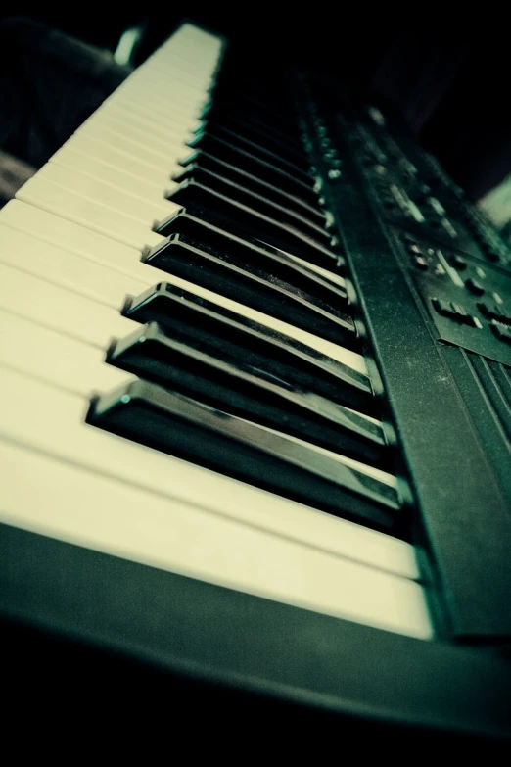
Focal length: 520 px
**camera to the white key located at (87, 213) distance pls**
Around 16.0cm.

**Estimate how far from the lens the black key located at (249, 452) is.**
Around 12.2cm.

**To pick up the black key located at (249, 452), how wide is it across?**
Around 1.3cm.

